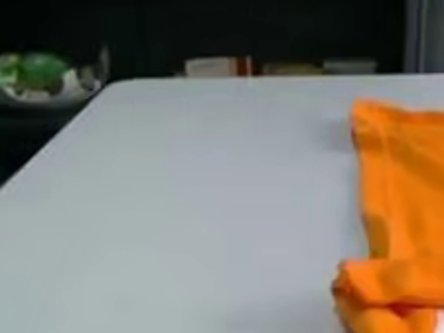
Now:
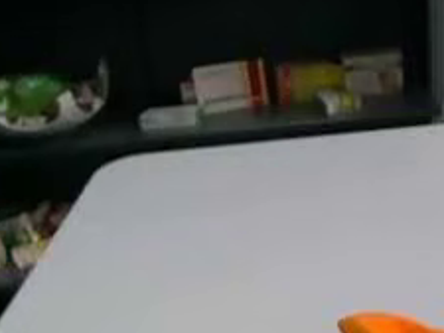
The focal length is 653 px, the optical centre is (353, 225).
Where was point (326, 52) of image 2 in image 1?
[309, 55]
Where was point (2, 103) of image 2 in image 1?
[11, 75]
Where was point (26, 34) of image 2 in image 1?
[37, 17]
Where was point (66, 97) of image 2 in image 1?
[70, 75]
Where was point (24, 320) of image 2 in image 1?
[54, 155]
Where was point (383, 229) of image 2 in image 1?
[306, 126]
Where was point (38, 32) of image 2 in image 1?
[48, 16]
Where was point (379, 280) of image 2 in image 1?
[295, 148]
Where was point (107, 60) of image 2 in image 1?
[109, 46]
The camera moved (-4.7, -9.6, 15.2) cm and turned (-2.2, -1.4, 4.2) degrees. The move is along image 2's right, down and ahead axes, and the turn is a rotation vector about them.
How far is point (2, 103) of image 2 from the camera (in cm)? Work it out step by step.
Same point in image 1: (11, 75)
Lens distortion: small
Corrected for the turn = (11, 75) rotated by (2.2, 1.4, -4.2) degrees = (17, 75)
Shift in y = 75 - 103 = -28 px
Pixels from centre = 75 - 225 = -150 px
Depth = (focal length * move down - pixels from centre * move ahead) / shift = (653 * (-9.6) - (-150) * 15.2) / (-28) = (-6268.8 - (-2280)) / (-28) = -3988.8 / (-28) = 142.5 cm
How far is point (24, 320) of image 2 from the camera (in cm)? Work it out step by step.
Same point in image 1: (54, 155)
Lens distortion: small
Corrected for the turn = (54, 155) rotated by (2.2, 1.4, -4.2) degrees = (67, 152)
Shift in y = 152 - 320 = -168 px
Pixels from centre = 152 - 225 = -73 px
Depth = (focal length * move down - pixels from centre * move ahead) / shift = (653 * (-9.6) - (-73) * 15.2) / (-168) = (-6268.8 - (-1109.6)) / (-168) = -5159.2 / (-168) = 30.7 cm
